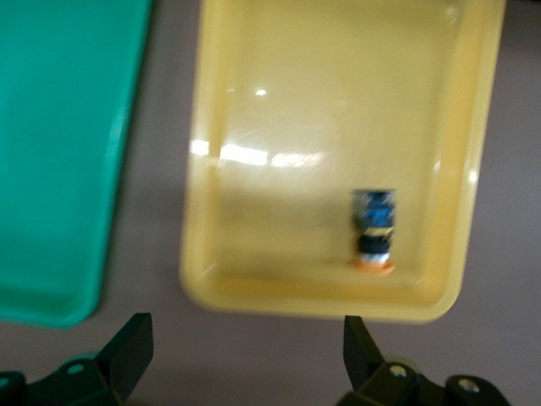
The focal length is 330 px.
the yellow tray at (327,99) offset left or right of the fingertips: Right: 66 mm.
tip-to-green tray at (70,52) offset: Left: 173 mm, up: 182 mm, forward: 157 mm.
the yellow tray at (327,99) along-axis offset from fingertips: 170 mm.
the yellow tray at (327,99) vert. offset from the gripper's centerline, wrist cam: Up: 143 mm.
